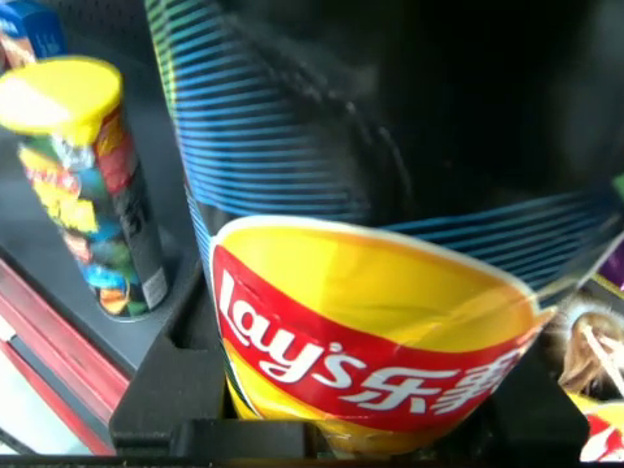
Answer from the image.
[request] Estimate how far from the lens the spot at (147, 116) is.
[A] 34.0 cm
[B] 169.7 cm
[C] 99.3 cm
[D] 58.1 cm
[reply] [D]
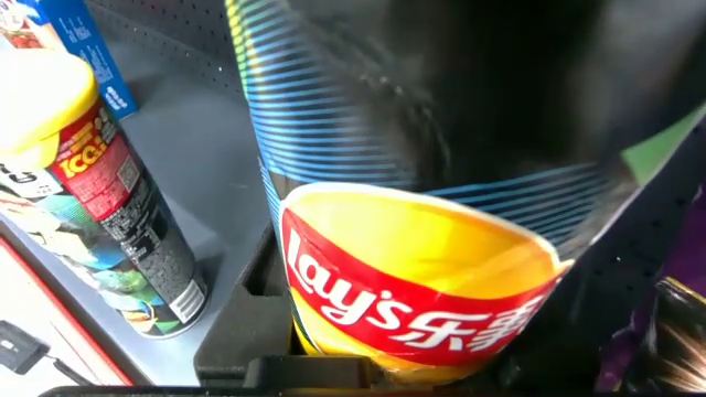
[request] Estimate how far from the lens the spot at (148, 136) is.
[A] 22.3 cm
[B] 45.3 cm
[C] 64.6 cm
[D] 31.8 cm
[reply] [B]
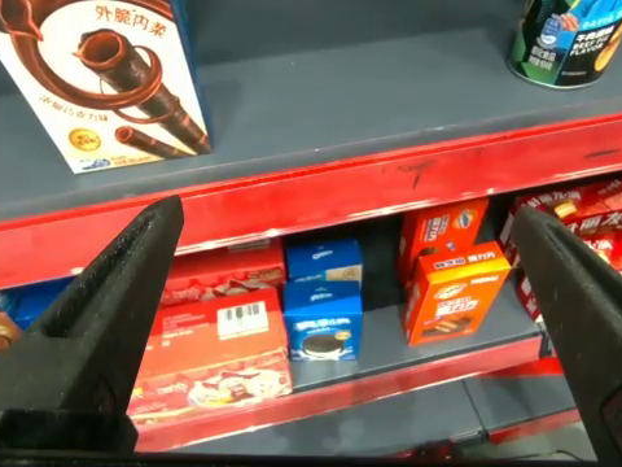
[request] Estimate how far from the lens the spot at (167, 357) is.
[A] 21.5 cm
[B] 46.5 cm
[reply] [B]
